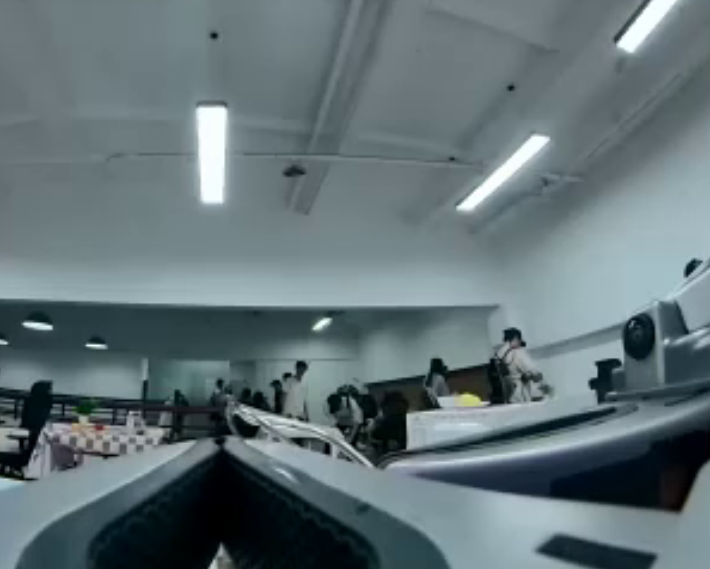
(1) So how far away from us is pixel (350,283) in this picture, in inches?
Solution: around 174.2 inches
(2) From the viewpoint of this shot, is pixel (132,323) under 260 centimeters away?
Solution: no
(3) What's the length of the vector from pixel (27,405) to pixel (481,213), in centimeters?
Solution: around 574.8 centimeters
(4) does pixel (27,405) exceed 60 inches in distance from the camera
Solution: yes
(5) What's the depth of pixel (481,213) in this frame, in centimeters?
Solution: around 503.9 centimeters
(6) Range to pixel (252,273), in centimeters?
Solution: around 402.7 centimeters
